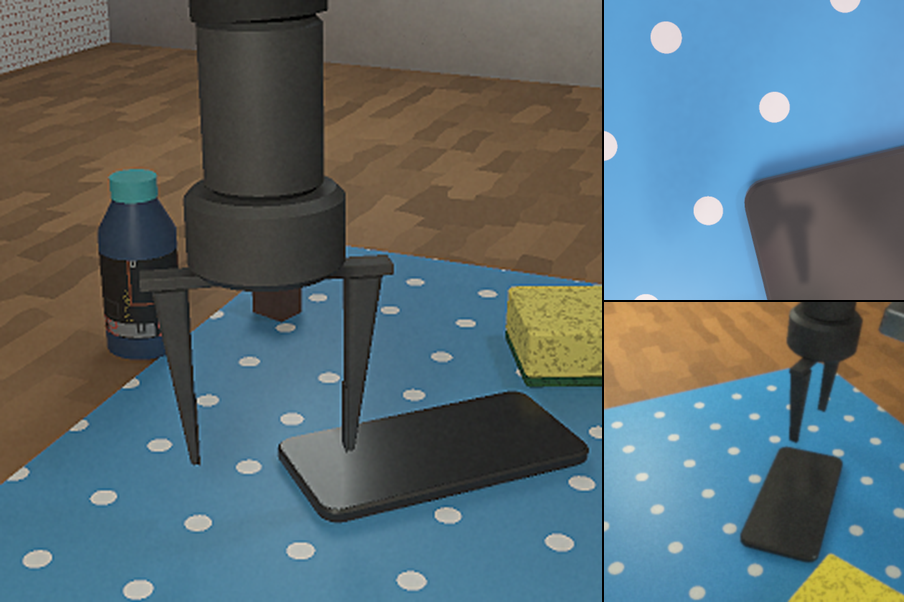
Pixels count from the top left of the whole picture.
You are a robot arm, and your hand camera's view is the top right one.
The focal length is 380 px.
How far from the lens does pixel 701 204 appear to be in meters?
0.176

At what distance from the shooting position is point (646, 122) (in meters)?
0.171

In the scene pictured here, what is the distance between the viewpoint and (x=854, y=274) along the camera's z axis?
173 mm

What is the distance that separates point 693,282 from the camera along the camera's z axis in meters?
0.181

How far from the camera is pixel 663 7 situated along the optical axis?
6.52 inches

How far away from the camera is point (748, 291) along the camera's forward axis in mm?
182

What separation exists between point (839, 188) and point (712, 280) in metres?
0.074

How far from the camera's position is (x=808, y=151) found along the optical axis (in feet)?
0.572

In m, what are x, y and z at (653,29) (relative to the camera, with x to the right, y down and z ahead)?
(-0.044, -0.053, 0.167)

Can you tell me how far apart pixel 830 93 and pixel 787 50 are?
0.027m

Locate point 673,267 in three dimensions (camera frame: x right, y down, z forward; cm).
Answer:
(-3.8, 5.5, 18.0)

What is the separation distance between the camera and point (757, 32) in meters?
0.168

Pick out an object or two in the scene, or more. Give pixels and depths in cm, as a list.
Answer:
- phone [870, 234]: 17.1 cm
